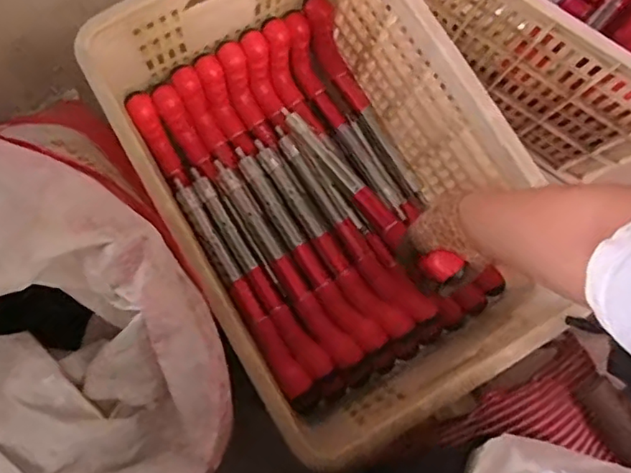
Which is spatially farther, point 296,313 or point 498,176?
point 296,313

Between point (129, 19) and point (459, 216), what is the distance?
1.371 ft

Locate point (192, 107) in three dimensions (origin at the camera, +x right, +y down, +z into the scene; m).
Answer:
(-0.174, -0.182, 0.773)

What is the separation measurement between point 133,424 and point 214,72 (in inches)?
18.57

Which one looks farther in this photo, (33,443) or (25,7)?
(25,7)

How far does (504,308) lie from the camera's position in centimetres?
72.5

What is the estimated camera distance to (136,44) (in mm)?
647

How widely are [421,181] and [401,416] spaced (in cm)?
38.6

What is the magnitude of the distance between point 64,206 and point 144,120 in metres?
0.300

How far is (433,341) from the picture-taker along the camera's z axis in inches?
29.93

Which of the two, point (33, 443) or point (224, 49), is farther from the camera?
point (224, 49)

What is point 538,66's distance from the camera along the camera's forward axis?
0.742 metres

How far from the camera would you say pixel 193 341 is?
1.608ft

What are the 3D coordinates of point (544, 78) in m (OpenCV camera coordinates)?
(0.289, -0.204, 0.749)

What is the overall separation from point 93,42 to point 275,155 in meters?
0.294

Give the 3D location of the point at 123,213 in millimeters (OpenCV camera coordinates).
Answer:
(-179, -22, 509)

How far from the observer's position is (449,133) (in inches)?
28.54

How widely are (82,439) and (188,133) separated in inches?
18.36

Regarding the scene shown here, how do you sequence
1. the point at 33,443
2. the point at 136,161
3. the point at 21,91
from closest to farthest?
1. the point at 33,443
2. the point at 136,161
3. the point at 21,91

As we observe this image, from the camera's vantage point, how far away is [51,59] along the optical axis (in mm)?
907

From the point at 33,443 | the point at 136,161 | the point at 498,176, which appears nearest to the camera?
the point at 33,443

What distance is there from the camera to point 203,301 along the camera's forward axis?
538 mm

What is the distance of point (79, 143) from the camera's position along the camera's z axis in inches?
26.72
